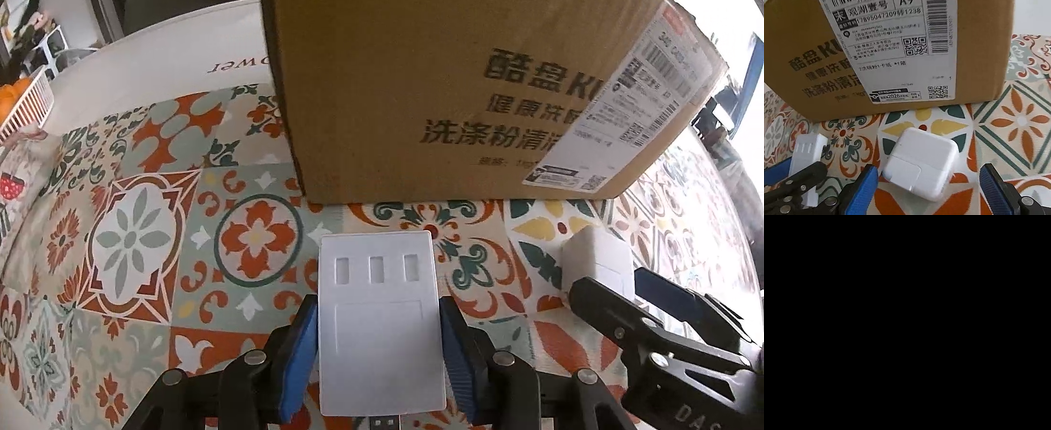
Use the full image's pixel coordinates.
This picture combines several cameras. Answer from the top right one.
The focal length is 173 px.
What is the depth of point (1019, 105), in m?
0.15
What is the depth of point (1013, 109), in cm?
14.7
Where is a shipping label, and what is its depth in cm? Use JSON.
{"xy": [887, 21], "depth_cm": 8.4}
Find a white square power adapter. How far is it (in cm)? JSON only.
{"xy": [922, 163], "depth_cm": 11.1}
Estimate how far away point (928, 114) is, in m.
0.16
